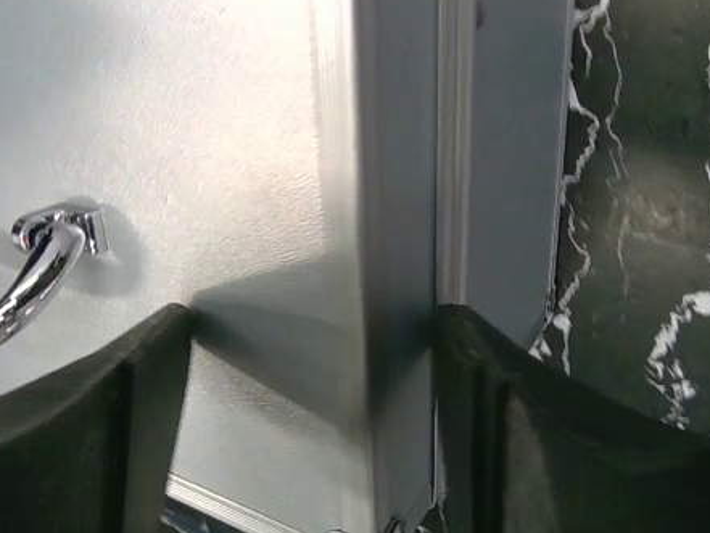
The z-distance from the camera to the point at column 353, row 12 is 0.104 m.
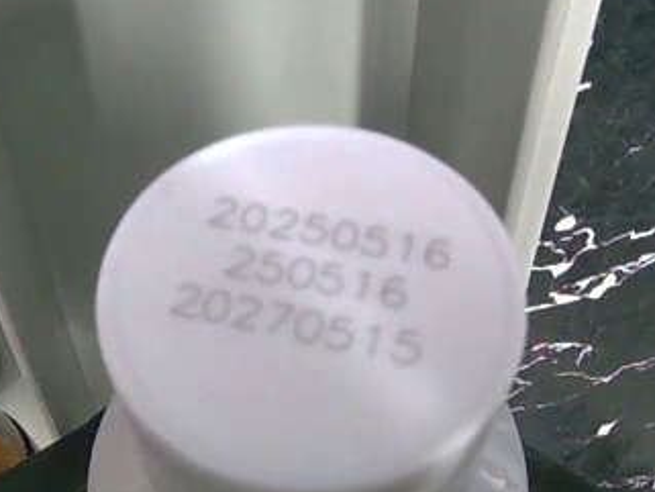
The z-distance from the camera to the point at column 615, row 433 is 0.246 m.
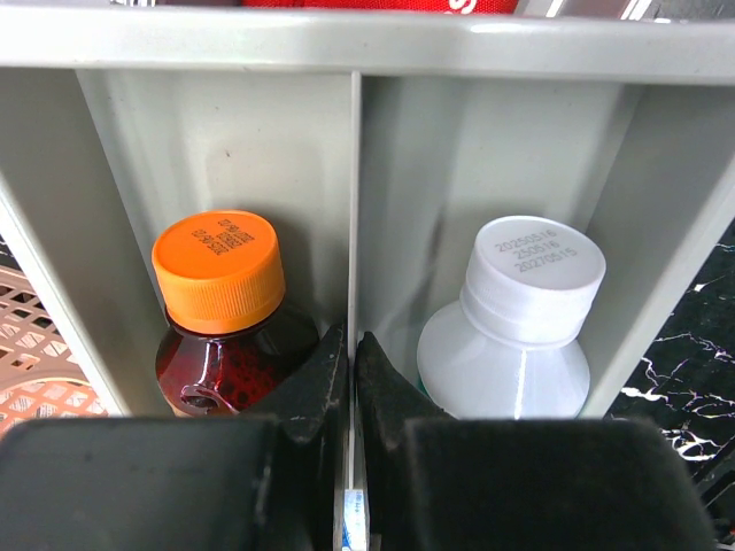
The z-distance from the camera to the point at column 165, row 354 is 0.134 m.
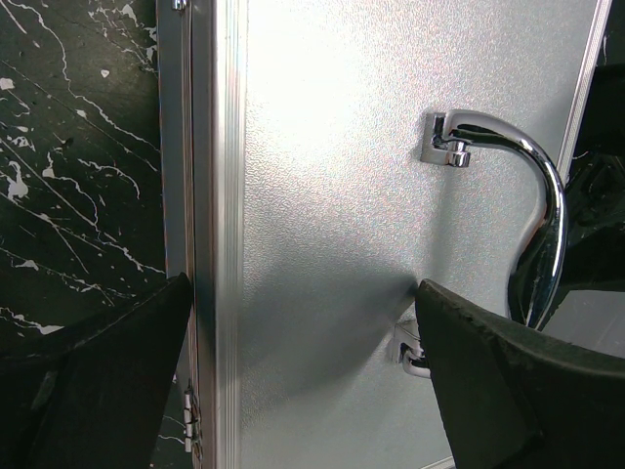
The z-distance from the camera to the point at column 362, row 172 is 0.127 m.
